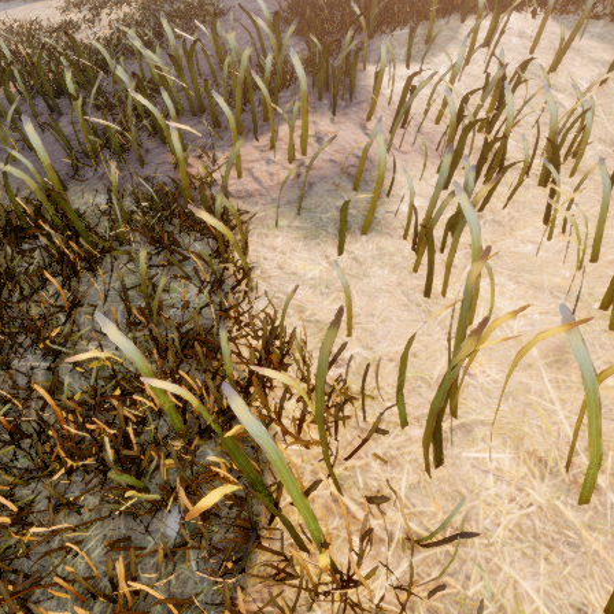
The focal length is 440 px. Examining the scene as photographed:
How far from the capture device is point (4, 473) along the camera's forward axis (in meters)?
2.70

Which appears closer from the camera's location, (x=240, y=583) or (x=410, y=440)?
(x=240, y=583)

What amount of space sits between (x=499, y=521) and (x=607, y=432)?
31.9 inches

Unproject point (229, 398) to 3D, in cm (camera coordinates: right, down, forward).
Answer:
(-34, 39, 191)

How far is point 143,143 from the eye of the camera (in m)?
5.31

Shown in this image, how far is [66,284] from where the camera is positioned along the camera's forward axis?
3.73 m

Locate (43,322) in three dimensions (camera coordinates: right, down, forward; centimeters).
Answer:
(-196, 11, 316)

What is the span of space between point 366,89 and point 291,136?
6.97ft

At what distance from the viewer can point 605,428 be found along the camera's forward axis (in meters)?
2.43

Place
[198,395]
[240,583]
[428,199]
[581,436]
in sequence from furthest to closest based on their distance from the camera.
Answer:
[428,199] → [198,395] → [581,436] → [240,583]

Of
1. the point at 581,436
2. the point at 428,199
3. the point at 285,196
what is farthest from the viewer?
the point at 428,199

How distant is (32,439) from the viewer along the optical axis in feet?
9.14

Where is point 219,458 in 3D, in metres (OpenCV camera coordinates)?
(-0.50, 0.84, 2.51)

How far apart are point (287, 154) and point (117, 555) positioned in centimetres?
406

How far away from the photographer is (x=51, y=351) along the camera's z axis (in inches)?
124

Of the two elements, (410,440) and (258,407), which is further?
(258,407)

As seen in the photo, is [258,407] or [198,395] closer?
[258,407]

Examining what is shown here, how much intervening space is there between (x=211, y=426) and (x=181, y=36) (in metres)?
9.15

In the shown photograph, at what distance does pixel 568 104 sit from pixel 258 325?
5.47 metres

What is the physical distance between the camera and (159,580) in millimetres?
2315

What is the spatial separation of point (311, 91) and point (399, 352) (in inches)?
172

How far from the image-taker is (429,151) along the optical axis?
535 cm

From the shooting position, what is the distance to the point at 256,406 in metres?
2.94
